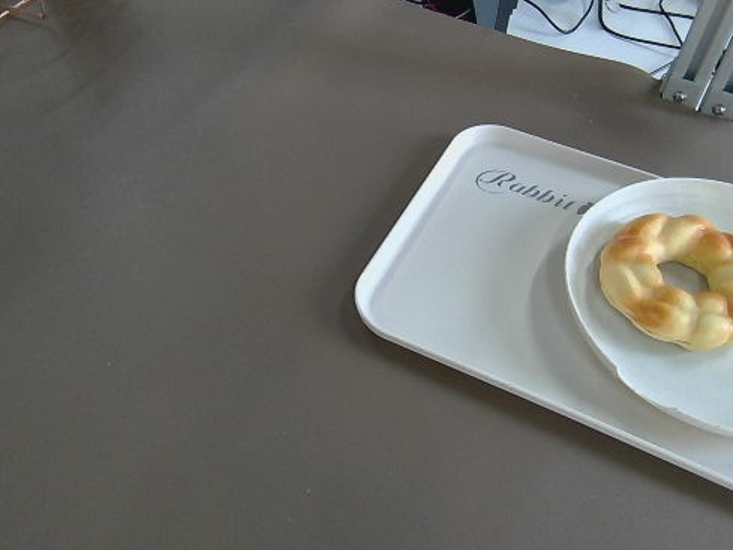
Estimate the distance between the camera and the spot at pixel x=204, y=396. [centimeters] Answer: I'd say 40.7 cm.
Depth reading at the spot at pixel x=179, y=266 (centimeters)? Answer: Approximately 47.0 cm.
Report the depth value at the spot at pixel x=538, y=369. [centimeters] Answer: Close to 42.0 cm.
Next, the distance between the spot at pixel x=538, y=369 and the spot at pixel x=294, y=303. [centimeters] Answer: ~16.0 cm
Which would the camera see as farther away: the spot at pixel x=294, y=303 or the spot at pixel x=651, y=508? Answer: The spot at pixel x=294, y=303, by depth.
